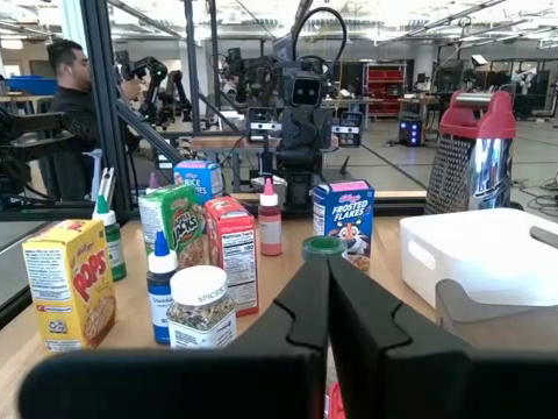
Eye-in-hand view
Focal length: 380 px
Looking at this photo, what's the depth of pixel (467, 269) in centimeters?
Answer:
39.0 centimeters.
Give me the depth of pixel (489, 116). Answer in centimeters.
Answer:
56.1 centimeters.
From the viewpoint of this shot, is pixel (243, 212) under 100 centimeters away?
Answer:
Yes.
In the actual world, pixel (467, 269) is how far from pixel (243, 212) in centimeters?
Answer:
24.6 centimeters.
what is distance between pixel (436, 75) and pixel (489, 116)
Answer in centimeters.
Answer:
455.9 centimeters.
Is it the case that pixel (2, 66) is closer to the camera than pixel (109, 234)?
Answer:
No.
